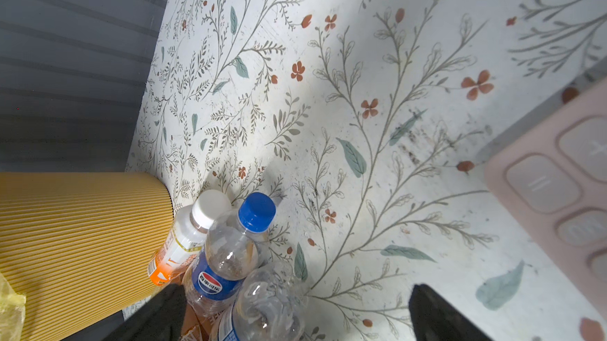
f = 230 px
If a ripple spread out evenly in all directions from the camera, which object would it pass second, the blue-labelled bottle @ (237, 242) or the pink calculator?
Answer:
the blue-labelled bottle
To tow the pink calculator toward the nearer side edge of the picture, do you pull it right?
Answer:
yes
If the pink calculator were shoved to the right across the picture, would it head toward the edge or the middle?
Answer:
the edge
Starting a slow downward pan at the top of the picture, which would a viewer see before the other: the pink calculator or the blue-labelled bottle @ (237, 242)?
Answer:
the pink calculator
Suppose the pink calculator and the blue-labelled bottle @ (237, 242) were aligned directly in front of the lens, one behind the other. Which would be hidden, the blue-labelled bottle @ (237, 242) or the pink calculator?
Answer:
the blue-labelled bottle
